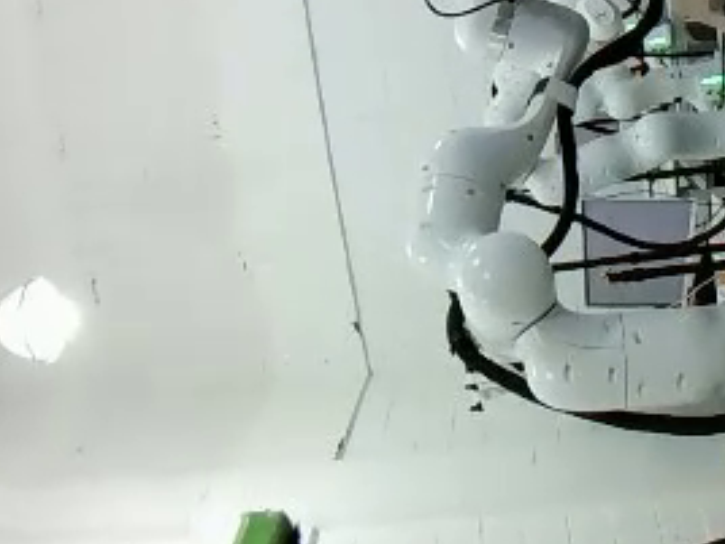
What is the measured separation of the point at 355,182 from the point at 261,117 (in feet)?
2.087

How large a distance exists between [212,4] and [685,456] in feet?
11.134

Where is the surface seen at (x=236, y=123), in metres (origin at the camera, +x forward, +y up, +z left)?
(5.348, 0.813, 0.709)

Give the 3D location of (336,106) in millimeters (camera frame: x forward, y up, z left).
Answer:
(5258, 890, 151)

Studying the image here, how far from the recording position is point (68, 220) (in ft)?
18.396

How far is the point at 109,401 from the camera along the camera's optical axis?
578.9 cm

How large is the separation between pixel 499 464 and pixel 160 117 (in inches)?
103.66

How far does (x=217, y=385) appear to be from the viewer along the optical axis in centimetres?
585.5

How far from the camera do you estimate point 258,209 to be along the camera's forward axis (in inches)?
216.78

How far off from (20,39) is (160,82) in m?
0.890

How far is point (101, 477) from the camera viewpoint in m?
5.001

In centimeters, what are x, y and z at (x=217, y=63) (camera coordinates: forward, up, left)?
(524.8, 112.6, 81.4)

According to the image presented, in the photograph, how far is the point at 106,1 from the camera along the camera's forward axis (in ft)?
16.975

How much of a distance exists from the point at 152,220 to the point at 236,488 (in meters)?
1.695

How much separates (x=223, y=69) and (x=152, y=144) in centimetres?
59.9

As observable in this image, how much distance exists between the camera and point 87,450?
17.329 ft

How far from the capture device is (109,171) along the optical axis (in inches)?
216.61

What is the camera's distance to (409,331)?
18.559ft
